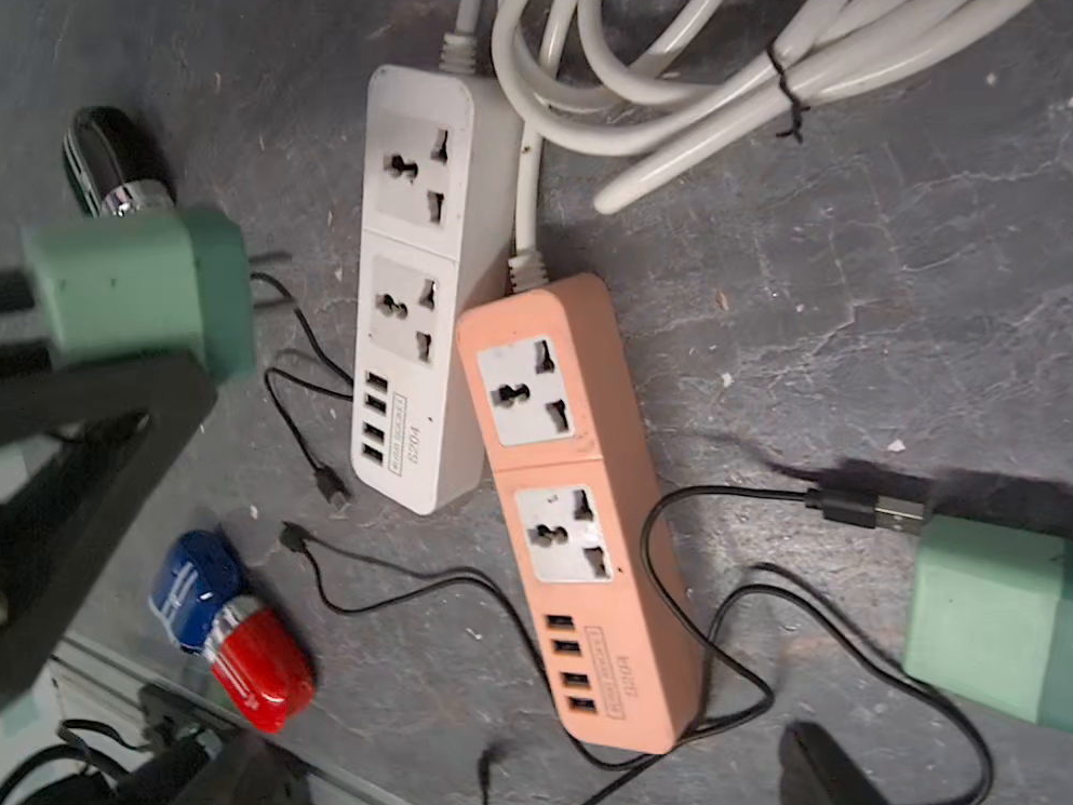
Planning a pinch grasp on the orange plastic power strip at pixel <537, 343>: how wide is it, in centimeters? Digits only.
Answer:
5.3
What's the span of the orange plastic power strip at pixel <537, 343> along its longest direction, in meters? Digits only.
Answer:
0.159
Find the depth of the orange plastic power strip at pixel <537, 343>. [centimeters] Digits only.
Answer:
24.7
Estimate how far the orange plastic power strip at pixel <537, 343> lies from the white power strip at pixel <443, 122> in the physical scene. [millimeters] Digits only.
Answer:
77
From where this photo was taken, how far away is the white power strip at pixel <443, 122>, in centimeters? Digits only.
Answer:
24.8
